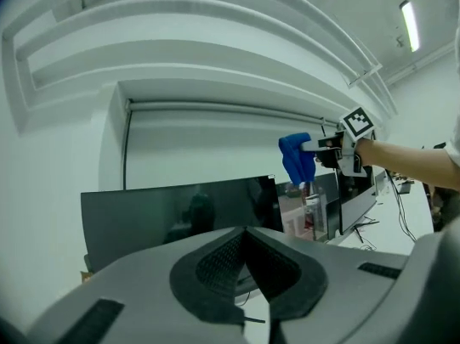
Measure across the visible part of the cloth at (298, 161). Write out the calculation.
Actual span ≈ 14.6 cm
Endpoints: (292, 134), (304, 183)
Apparent span = √((304 − 292)² + (183 − 134)²) = 50 px
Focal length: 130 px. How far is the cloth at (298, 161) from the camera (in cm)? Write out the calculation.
Depth = focal length × actual span / apparent span = 130 × 14.6 / 50 = 38.0 cm
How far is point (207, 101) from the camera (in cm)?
81.7
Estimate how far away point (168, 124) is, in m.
0.718
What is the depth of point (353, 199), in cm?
57.3
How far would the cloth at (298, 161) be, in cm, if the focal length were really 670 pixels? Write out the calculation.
Depth = focal length × actual span / apparent span = 670 × 14.6 / 50 = 195.6 cm
